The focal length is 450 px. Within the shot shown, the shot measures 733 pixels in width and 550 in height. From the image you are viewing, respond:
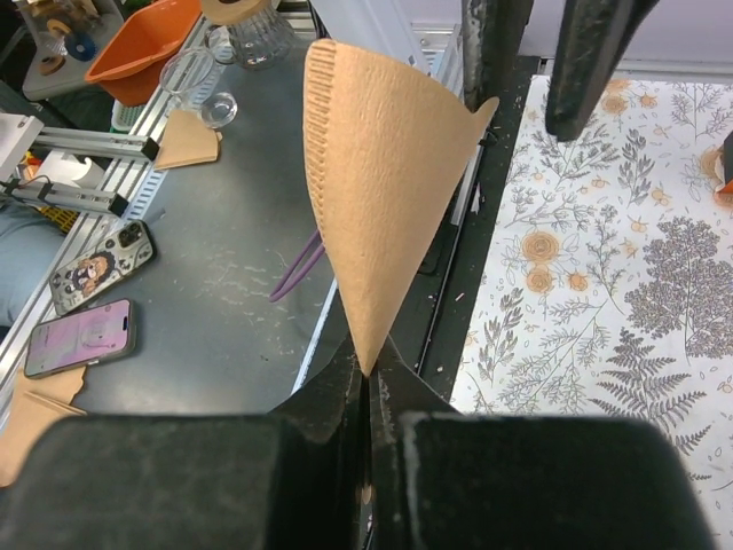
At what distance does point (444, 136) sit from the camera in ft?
0.286

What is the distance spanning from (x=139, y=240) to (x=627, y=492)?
0.710 meters

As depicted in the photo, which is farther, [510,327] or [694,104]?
[694,104]

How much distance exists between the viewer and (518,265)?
50.6 centimetres

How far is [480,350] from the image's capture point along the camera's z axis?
1.571 ft

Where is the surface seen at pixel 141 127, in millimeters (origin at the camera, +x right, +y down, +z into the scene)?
(-394, -261, 763)

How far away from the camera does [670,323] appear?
0.444 metres

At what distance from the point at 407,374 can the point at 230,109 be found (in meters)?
0.725

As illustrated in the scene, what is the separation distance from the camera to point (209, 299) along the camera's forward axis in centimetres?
58.5

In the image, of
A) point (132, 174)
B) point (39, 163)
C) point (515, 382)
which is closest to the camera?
point (515, 382)

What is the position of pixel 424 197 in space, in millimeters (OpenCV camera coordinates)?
(11, -17, 91)

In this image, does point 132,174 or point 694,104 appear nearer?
point 694,104

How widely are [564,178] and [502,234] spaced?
4.11 inches

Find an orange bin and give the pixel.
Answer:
(142, 53)

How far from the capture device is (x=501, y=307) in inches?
19.35

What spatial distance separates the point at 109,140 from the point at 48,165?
0.434ft

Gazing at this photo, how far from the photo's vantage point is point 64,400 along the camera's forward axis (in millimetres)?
572

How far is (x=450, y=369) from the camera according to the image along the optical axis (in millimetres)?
485
